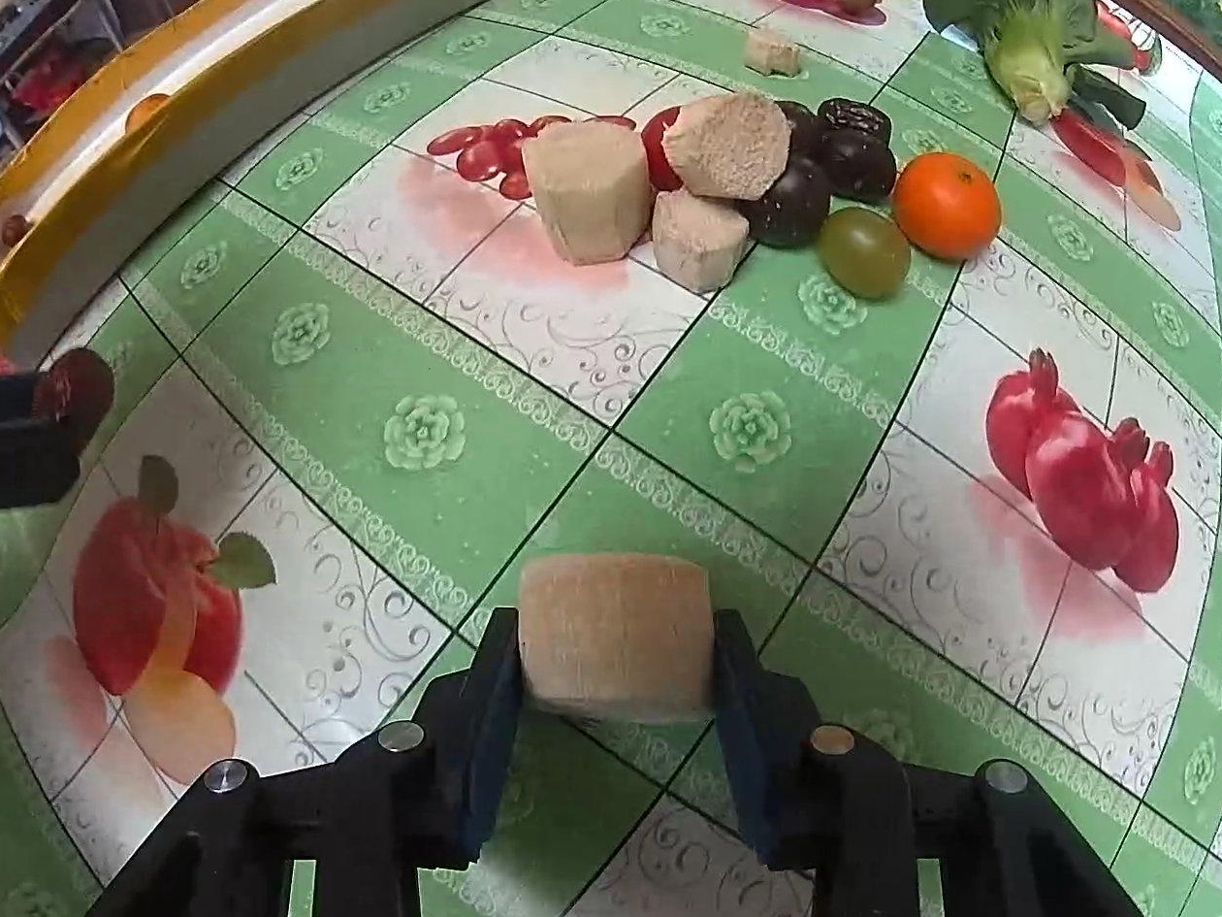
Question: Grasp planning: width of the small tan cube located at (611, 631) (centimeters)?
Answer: 3.5 cm.

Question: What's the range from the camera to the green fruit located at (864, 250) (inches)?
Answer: 5.5 in.

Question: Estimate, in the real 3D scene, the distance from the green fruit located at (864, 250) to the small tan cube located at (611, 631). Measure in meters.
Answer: 0.116 m.

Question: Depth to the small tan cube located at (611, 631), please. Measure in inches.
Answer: 3.9 in.

